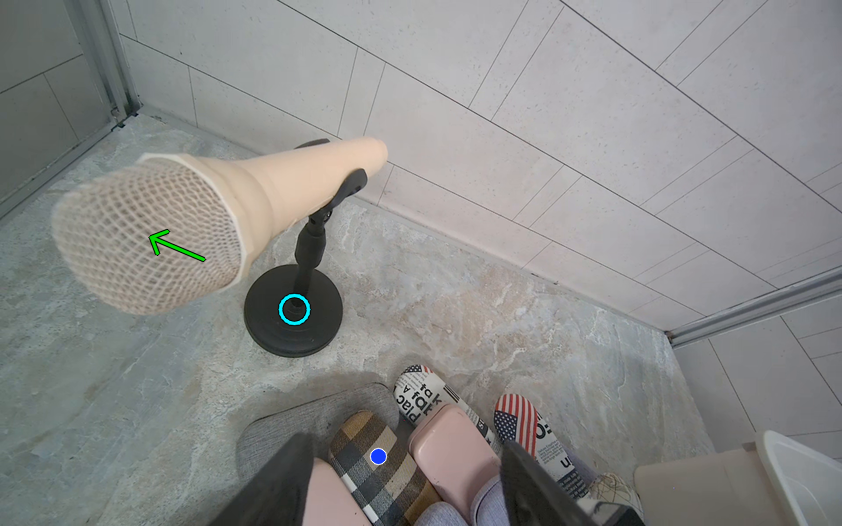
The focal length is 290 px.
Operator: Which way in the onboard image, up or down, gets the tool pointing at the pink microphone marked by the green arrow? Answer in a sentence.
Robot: I'd say up.
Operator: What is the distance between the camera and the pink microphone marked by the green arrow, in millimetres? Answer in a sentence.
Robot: Its depth is about 86mm.
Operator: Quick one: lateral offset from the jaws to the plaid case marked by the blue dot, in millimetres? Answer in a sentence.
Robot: I'd say 28mm left.
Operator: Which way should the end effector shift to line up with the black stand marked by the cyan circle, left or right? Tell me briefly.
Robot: Confirmed: left.
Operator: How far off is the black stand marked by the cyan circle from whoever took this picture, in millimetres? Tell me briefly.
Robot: Approximately 344mm.
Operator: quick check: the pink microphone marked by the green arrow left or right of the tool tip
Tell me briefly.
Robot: left
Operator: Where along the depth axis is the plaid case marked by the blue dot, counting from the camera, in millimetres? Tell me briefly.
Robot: 269mm, roughly.
